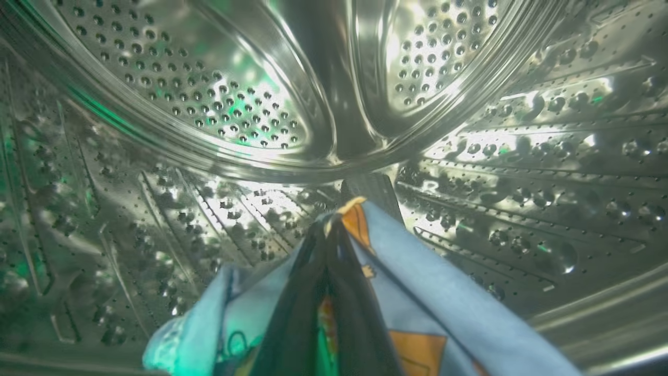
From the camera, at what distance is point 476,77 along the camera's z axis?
0.26 m

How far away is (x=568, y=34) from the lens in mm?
202

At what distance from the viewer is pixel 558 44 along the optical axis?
0.21m

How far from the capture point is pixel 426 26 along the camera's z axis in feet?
0.77

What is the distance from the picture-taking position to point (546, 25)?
0.21 m

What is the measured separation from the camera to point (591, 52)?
0.19 m

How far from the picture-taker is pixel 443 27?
0.778 feet

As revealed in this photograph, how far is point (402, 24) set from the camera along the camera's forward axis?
0.23 meters
